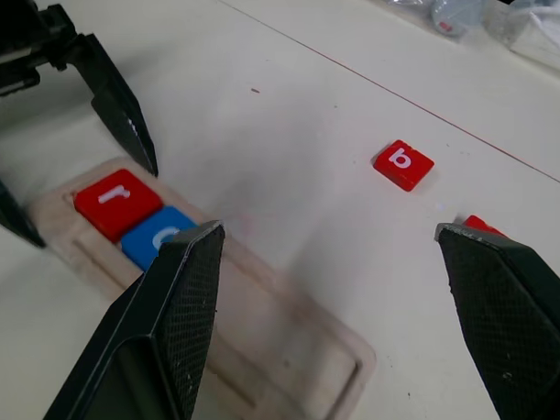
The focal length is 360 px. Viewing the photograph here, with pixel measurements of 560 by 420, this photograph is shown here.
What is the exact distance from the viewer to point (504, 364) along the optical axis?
72 millimetres

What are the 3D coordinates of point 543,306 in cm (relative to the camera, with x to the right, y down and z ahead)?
(4.5, 1.7, 6.3)

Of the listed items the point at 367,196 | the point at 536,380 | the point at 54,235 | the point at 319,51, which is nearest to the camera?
the point at 536,380

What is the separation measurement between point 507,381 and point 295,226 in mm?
152

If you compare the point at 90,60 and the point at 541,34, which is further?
the point at 541,34

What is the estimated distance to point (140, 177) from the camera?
196 mm

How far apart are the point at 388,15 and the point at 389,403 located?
1.420ft

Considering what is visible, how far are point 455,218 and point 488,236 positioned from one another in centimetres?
18.2

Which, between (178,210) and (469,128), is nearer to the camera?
(178,210)

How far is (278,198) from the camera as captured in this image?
8.95 inches

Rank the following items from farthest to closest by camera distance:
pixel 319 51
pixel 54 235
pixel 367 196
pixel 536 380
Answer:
1. pixel 319 51
2. pixel 367 196
3. pixel 54 235
4. pixel 536 380

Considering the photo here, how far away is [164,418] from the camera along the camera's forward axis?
65mm

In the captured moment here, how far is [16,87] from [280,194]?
14.8 cm

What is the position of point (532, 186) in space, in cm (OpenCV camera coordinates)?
(20.5, -1.9, 29.3)

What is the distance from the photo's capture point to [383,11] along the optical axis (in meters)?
0.441

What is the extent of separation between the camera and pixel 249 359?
0.157 m

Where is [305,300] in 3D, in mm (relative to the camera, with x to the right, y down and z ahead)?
(13, 47, 188)

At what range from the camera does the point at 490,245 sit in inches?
2.99

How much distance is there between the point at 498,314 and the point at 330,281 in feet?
0.417

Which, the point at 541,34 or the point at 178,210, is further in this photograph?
the point at 541,34

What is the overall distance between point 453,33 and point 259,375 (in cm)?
45.3

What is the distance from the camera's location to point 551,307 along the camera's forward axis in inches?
2.42

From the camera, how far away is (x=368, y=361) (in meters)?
0.174
